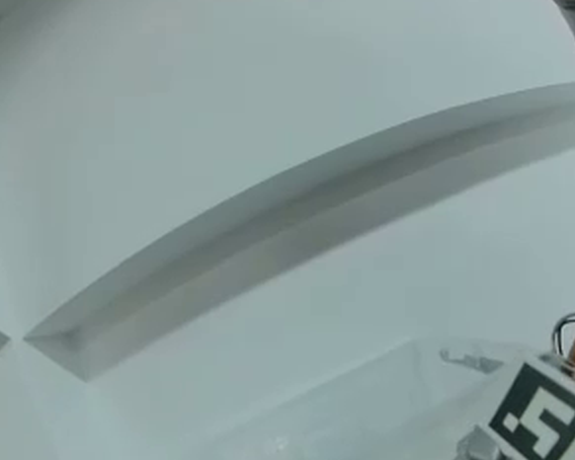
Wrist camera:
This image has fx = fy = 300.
**How far from the camera would you say the point at (502, 113) is?
a: 36 centimeters
b: 52 centimeters
c: 74 centimeters
d: 25 centimeters**
c

**How far back from the lens is the point at (279, 382)?
a: 66 centimeters
b: 45 centimeters
c: 96 centimeters
d: 141 centimeters**
a

**I need the actual distance from the point at (74, 312) to the point at (164, 263), not the on-screen one.
a: 38 centimeters
b: 56 centimeters
c: 26 centimeters**
c

**I'm wondering how far the point at (194, 293) is from the point at (502, 113).
a: 55 centimeters
b: 97 centimeters**
b

**Let me know the depth of the point at (164, 263).
a: 161 centimeters
b: 354 centimeters
c: 73 centimeters
d: 33 centimeters**
c

